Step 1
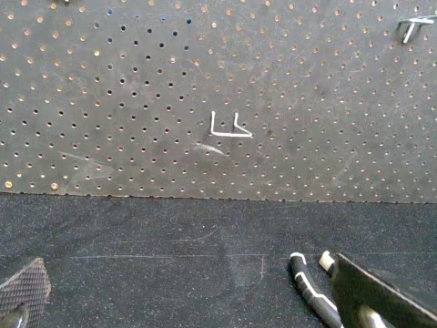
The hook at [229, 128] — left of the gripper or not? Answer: No
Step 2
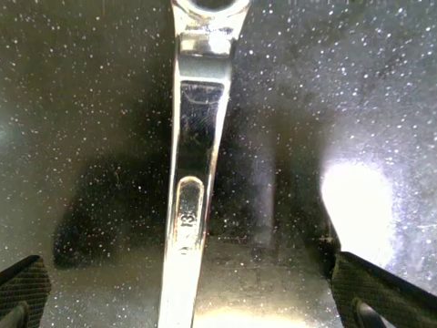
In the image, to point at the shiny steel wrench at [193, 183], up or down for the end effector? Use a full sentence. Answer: In the camera picture, the vertical way to aim at the shiny steel wrench at [193, 183] is up.
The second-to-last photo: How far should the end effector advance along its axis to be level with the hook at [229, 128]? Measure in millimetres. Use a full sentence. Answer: The forward offset of the hook at [229, 128] from the gripper's fingertips along the gripper's axis is 265 millimeters.
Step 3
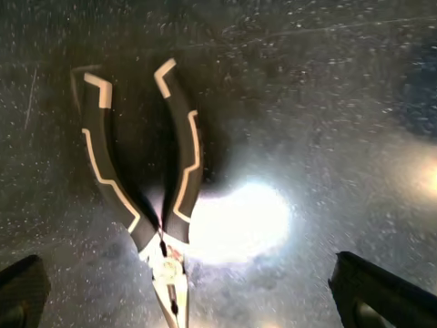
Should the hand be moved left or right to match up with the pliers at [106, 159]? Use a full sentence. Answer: From the hand's current position, the pliers at [106, 159] are to the left.
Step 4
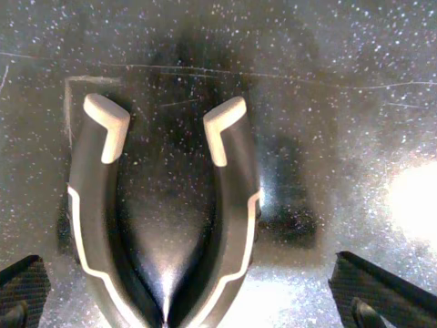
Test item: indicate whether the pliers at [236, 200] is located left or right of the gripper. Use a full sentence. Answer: The side of the gripper that the pliers at [236, 200] is on is the right.
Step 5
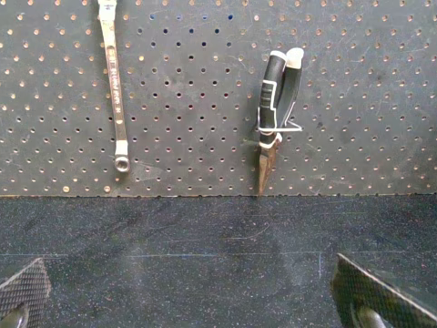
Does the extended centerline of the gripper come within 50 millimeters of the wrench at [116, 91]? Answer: No
